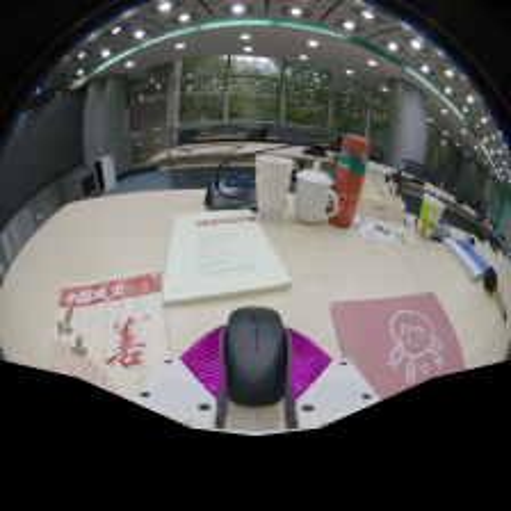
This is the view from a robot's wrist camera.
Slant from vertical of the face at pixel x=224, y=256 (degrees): 90 degrees
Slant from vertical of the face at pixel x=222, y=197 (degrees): 66 degrees
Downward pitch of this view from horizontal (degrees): 37 degrees
